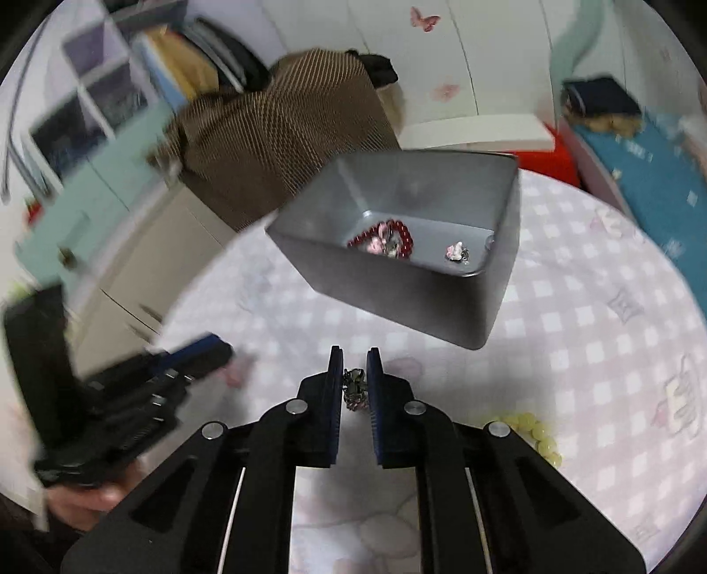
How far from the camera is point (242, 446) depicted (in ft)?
0.20

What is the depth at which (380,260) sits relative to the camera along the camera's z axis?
0.382 feet

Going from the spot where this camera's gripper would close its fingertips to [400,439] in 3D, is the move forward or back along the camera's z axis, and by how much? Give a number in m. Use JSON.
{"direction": "back", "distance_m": 0.061}

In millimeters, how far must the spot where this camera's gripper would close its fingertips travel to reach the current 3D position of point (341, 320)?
66

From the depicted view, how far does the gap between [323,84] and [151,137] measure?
0.62 m

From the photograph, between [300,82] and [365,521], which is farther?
[300,82]

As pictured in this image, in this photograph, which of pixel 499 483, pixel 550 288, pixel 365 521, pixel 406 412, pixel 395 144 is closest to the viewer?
pixel 499 483

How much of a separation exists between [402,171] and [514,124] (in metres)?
1.04

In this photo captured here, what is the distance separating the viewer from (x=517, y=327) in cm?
13.7

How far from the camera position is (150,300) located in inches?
25.25

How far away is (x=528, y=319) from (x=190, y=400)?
0.28m

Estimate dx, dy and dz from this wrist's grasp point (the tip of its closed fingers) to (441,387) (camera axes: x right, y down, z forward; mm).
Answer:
(47, 18, 8)

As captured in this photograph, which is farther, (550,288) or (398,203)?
(398,203)

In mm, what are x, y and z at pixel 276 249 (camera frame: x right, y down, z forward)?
(-82, -40, 283)

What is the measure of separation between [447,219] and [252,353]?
0.620ft

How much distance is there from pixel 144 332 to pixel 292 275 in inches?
26.77

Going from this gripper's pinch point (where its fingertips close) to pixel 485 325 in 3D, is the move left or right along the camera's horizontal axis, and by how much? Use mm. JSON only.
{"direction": "right", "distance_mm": 66}

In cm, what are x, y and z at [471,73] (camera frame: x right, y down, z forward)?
(49.8, -90.2, 79.9)

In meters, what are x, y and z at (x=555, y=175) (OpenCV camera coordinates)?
(0.750, -0.414, 0.744)

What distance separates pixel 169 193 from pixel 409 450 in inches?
36.35

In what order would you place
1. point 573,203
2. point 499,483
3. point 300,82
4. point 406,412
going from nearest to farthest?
point 499,483
point 406,412
point 573,203
point 300,82

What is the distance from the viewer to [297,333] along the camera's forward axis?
20.3 centimetres

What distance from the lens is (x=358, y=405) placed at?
0.14 m

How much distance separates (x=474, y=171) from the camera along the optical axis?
0.15 m

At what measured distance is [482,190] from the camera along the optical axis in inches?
6.08

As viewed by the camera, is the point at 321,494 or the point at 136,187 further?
the point at 136,187

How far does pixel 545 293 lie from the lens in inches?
5.47
